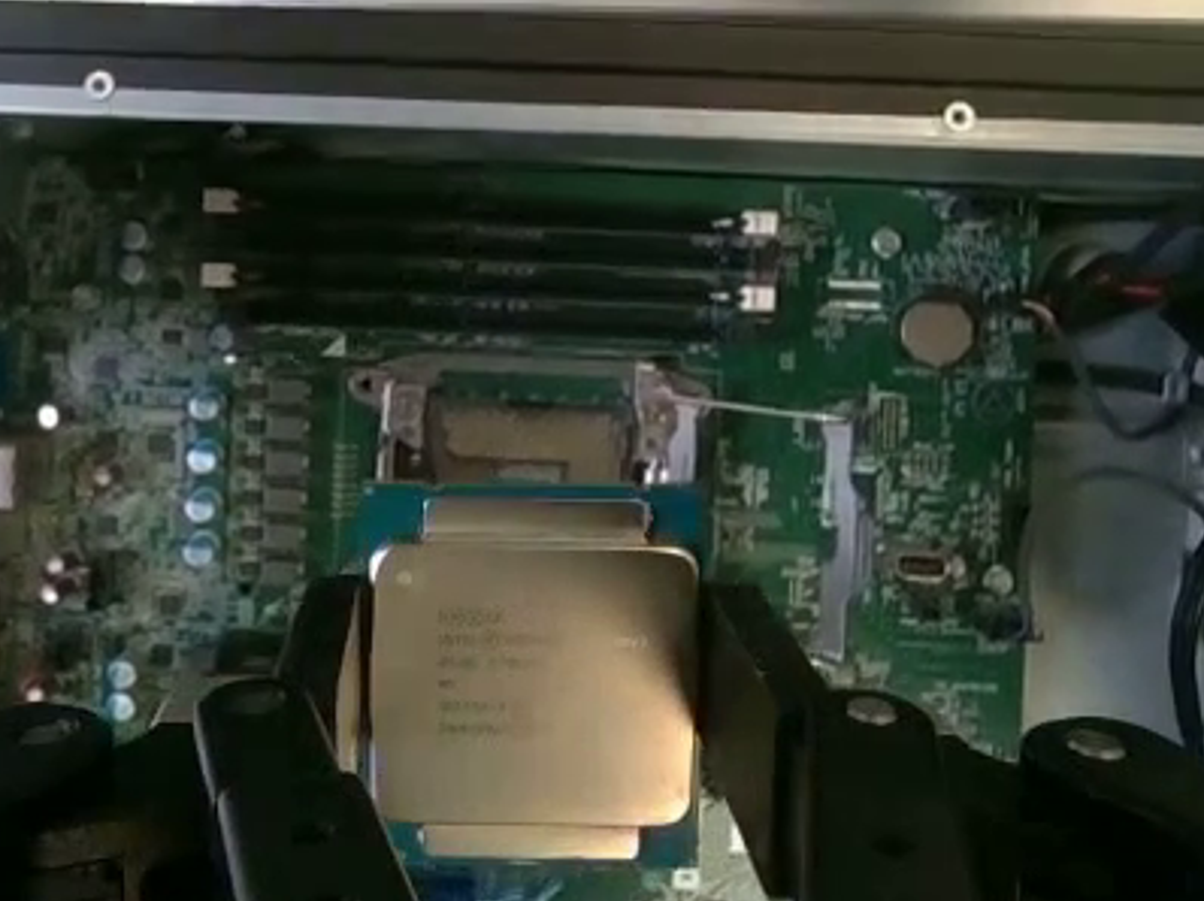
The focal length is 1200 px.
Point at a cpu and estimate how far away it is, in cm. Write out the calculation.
Pixel: (533, 702)
Endpoints: (528, 861), (532, 495)
Size in pixels = sqrt((532 - 528)**2 + (861 - 495)**2) = 366 px
Real size ~ 4.1 cm
Depth = focal length * real size / size in pixels = 1200 * 4.1 / 366 = 13.4 cm
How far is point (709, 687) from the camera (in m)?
0.132
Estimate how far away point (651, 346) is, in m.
0.340
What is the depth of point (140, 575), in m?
0.342
